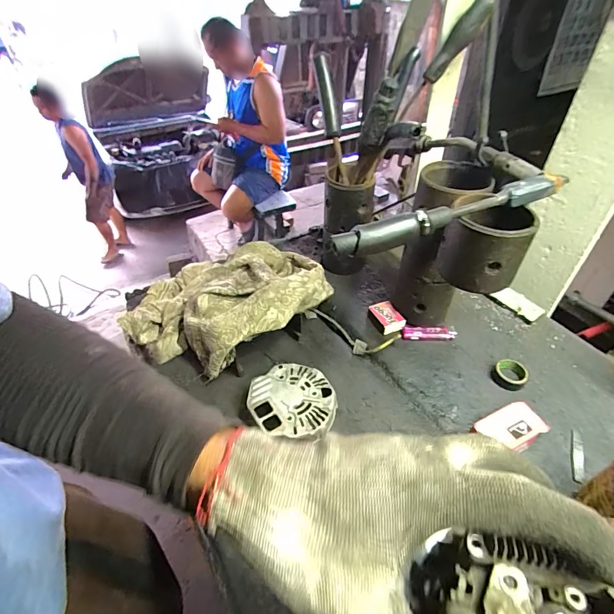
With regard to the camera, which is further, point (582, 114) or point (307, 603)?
point (582, 114)

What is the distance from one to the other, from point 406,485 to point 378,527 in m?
0.021

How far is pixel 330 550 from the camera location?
0.163m

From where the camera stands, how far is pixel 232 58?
190.9 cm

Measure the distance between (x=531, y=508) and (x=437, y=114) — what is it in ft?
2.084

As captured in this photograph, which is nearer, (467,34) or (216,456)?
(216,456)

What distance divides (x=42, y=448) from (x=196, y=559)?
112.2 cm

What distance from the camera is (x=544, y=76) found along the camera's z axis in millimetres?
1772

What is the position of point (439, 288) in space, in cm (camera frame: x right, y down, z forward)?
(18.8, -2.7, 52.9)

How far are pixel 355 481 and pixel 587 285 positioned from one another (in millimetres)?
1014

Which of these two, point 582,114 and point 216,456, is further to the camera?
point 582,114

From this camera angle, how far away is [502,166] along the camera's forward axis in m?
0.442

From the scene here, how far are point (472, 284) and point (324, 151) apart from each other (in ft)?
8.346

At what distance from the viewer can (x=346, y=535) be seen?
6.45 inches

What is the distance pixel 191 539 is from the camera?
3.777 ft

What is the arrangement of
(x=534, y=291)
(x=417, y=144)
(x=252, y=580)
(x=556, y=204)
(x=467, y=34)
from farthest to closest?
(x=534, y=291) → (x=556, y=204) → (x=417, y=144) → (x=467, y=34) → (x=252, y=580)

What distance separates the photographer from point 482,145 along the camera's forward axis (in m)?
0.449

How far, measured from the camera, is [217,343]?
1.608 ft

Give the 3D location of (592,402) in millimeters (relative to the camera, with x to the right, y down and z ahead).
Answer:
(379, 126, 494)

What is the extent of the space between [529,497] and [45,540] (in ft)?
1.191

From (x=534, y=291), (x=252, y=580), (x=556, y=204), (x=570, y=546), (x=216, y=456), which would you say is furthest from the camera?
(x=534, y=291)

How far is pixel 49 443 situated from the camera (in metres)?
0.231

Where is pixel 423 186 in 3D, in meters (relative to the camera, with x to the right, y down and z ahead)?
(0.141, -0.145, 0.448)
